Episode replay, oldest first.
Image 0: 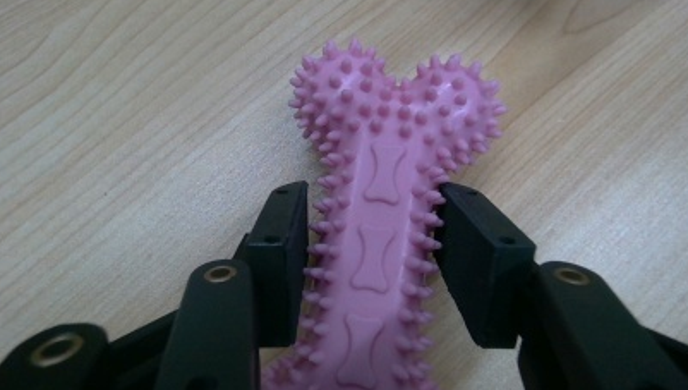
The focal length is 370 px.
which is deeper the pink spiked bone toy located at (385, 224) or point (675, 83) point (675, 83)
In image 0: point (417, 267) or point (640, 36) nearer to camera point (417, 267)
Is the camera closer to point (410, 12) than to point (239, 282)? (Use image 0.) Nope
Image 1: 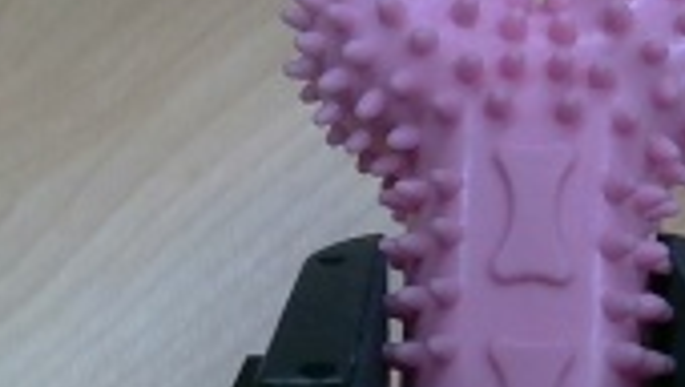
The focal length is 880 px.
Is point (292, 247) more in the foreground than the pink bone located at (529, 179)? Nope
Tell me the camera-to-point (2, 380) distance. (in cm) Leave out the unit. 18.8
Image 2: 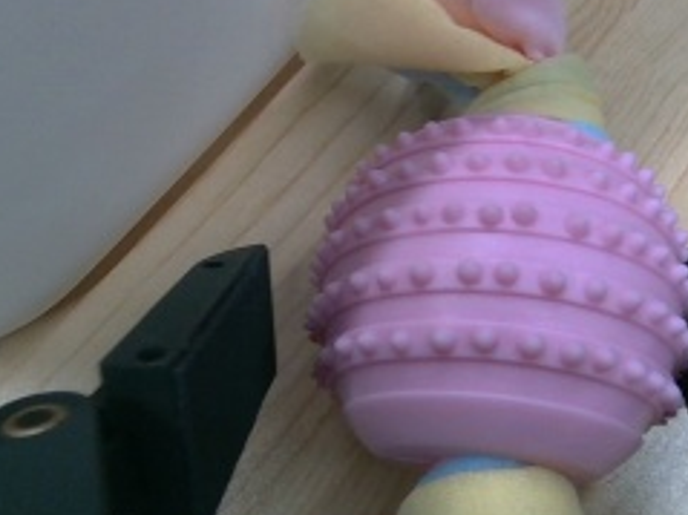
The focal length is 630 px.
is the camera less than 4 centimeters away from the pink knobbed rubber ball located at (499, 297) Nope
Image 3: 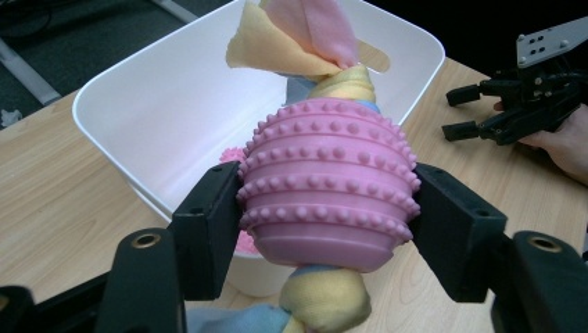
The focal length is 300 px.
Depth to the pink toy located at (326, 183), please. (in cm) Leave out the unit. 6.3
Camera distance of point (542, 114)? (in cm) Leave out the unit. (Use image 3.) 32.0
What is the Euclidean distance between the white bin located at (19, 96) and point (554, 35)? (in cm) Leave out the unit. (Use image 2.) 7.5
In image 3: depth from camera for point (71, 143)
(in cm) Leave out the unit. 34.1
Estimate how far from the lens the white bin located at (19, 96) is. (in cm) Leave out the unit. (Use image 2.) 8.7
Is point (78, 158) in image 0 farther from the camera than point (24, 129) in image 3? Nope
